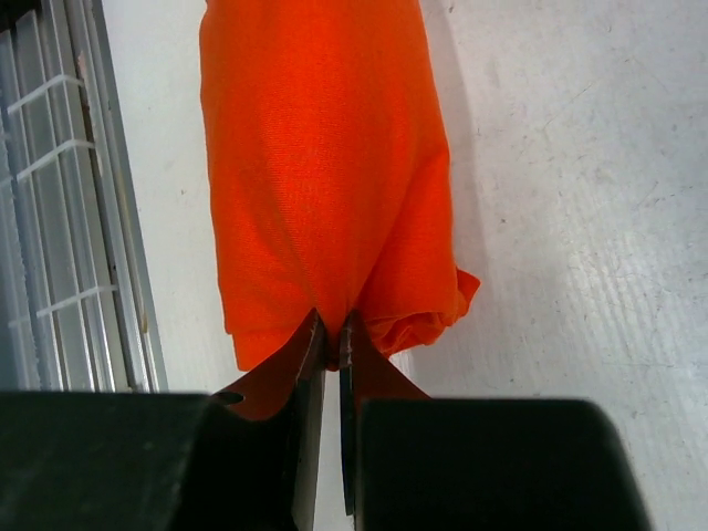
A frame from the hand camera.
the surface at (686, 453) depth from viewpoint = 15.3 centimetres
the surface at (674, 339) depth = 15.5 centimetres
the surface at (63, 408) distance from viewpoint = 3.3 centimetres
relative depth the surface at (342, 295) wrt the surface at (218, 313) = -9.8 centimetres
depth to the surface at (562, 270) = 16.9 centimetres
